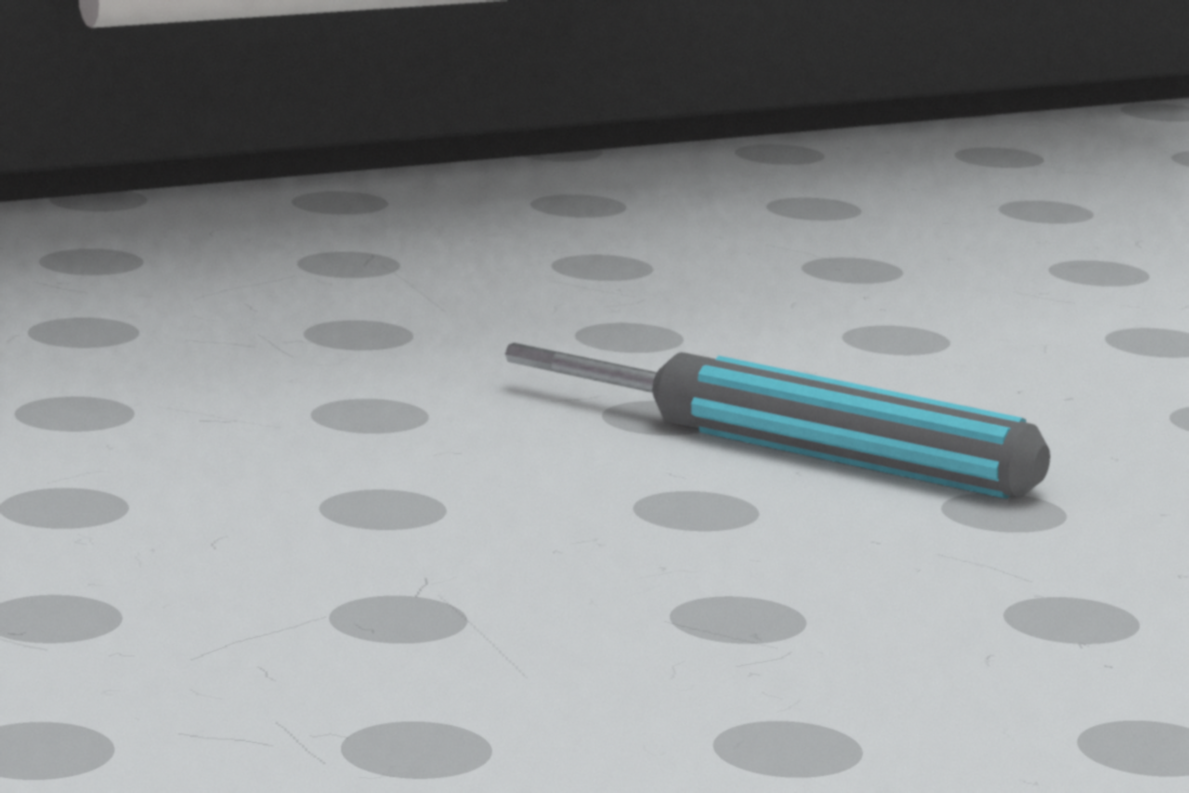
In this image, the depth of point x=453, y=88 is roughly 82.3 cm.
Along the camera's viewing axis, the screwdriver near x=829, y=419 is 63.6 cm out.
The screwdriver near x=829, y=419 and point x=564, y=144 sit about 23.1 cm from each other.
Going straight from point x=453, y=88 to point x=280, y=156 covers 4.0 cm.
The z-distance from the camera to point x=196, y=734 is 51.5 cm.
